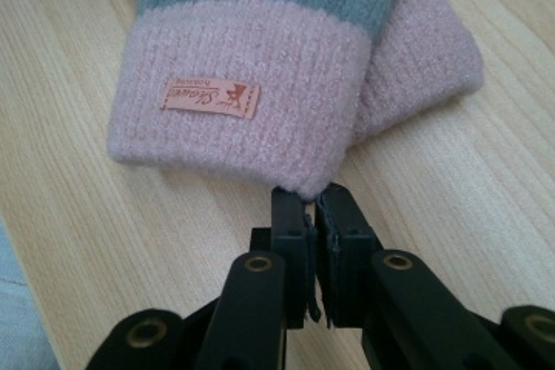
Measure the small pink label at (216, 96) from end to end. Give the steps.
Physical span ≈ 3.1 cm
Edge pixels: (165, 90), (257, 102)
Apparent span = √((257 − 165)² + (102 − 90)²) = 93 px
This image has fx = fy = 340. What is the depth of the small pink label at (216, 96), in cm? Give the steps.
Distance from the camera = focal length × physical span ÷ apparent span = 340 × 3.1 ÷ 93 = 11.3 cm
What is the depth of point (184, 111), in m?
0.107
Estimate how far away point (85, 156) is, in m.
0.133
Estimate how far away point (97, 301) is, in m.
0.124
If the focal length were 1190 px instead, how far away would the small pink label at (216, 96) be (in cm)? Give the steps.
Distance from the camera = focal length × physical span ÷ apparent span = 1190 × 3.1 ÷ 93 = 39.7 cm
